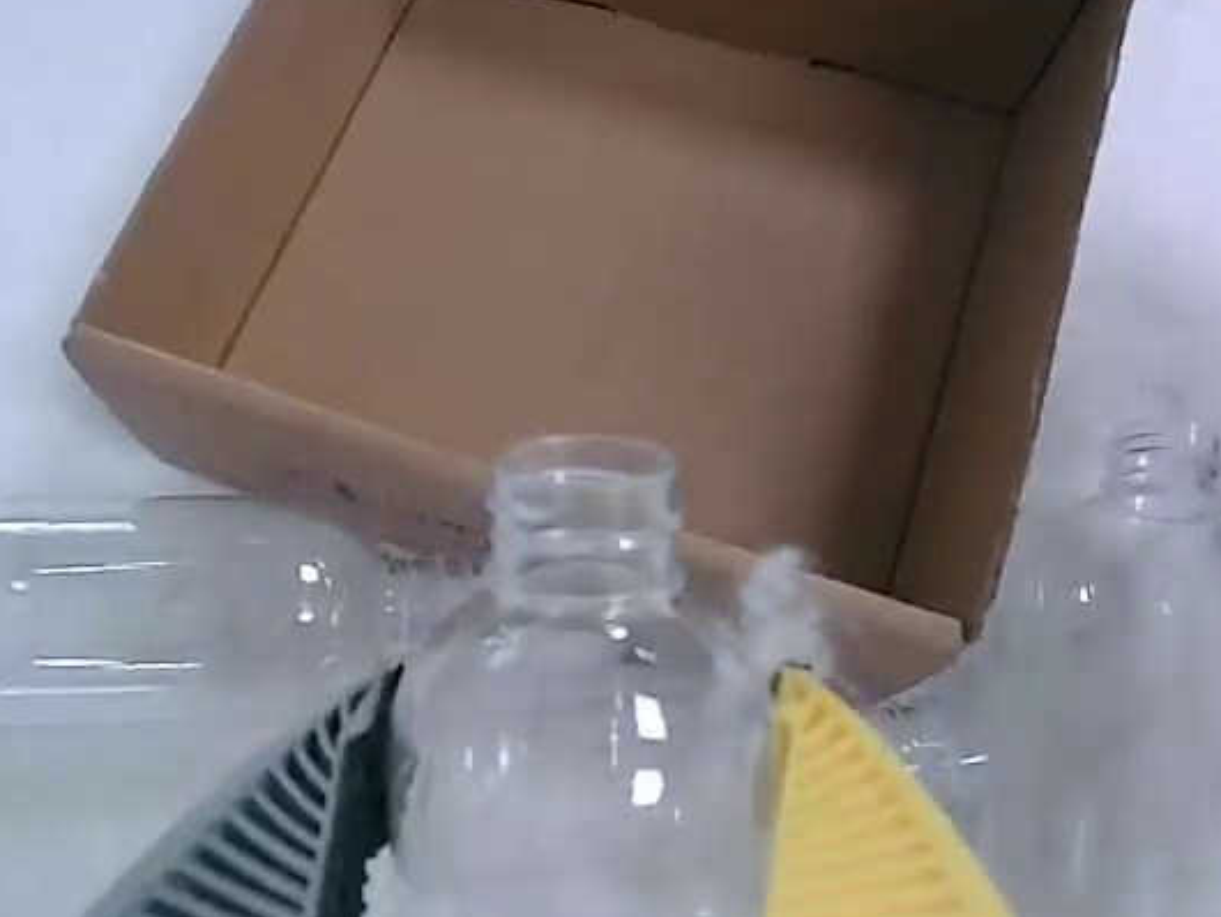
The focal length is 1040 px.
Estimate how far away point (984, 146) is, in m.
0.24
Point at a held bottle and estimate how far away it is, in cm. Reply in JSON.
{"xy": [1132, 667], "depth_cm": 19.4}
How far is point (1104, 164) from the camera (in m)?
0.23
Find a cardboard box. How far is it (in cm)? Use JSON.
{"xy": [694, 275], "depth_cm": 22.9}
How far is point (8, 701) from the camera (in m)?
0.21
